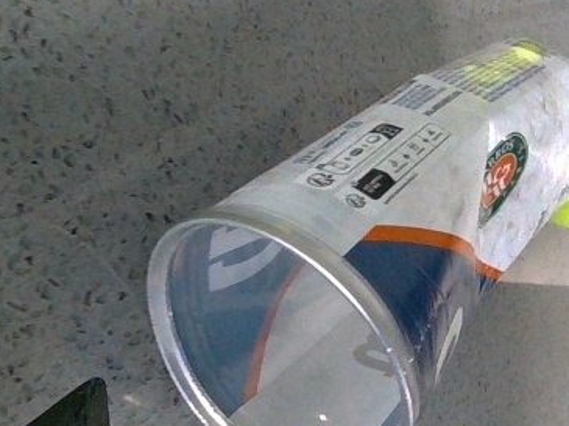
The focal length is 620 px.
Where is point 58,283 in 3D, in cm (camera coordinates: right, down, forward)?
(-5.0, 1.6, 13.9)

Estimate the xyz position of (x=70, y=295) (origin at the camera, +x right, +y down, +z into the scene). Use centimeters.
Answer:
(-4.8, 1.9, 14.1)

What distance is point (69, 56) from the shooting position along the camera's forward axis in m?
0.143

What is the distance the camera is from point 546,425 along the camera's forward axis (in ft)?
1.493

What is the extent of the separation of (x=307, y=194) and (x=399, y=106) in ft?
0.166

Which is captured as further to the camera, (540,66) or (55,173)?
(540,66)

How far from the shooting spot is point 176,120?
0.168 m

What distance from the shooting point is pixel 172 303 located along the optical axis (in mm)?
155

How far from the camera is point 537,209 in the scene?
203 mm

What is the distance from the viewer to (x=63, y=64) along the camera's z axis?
0.142 meters

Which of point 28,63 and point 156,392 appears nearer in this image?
point 28,63

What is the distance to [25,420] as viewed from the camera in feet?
0.432

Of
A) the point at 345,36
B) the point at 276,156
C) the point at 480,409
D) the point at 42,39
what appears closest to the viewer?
the point at 42,39

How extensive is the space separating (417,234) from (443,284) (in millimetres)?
14

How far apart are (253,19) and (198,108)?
38 millimetres

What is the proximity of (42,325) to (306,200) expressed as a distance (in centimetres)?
6.4

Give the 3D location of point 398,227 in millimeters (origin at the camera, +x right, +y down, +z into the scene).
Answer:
(24, 3, 133)

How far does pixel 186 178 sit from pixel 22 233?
49 millimetres

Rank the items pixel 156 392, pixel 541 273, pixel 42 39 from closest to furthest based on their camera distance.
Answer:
pixel 42 39, pixel 156 392, pixel 541 273

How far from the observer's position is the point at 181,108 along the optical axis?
169mm

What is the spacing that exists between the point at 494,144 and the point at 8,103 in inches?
4.86

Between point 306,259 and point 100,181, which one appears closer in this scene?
point 306,259

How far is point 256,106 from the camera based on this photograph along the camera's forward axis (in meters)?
0.195
